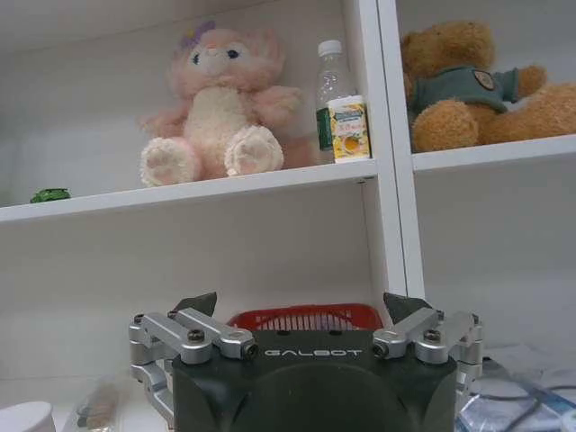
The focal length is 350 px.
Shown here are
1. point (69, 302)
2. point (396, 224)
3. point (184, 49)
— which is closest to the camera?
point (396, 224)

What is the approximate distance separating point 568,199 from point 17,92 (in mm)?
1041

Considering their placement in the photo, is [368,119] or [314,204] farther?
[314,204]

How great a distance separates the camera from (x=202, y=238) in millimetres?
673

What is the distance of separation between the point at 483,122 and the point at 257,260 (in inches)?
16.69

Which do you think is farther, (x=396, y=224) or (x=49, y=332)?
(x=49, y=332)

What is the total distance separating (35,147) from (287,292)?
0.586 metres

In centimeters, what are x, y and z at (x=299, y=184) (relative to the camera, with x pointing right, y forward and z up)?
(1.9, 41.8, 4.0)

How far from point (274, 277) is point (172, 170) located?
30.1cm

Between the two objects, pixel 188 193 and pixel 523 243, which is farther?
pixel 523 243

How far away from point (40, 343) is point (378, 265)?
71.8cm

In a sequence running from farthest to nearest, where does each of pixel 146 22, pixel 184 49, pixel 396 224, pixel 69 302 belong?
pixel 69 302 → pixel 146 22 → pixel 184 49 → pixel 396 224

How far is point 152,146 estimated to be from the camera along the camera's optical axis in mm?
435

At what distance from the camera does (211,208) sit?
2.189 ft

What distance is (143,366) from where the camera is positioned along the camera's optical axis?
6.30 inches

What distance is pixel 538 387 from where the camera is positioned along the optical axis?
0.458 metres

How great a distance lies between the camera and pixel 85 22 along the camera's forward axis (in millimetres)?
622

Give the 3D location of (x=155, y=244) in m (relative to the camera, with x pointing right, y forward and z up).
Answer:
(-0.249, 0.687, -0.050)

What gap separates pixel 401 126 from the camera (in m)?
0.383

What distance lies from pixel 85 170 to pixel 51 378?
1.452 feet

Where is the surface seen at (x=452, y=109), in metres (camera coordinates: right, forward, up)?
(0.186, 0.385, 0.120)

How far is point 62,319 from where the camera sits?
2.380 feet

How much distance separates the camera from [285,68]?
630mm
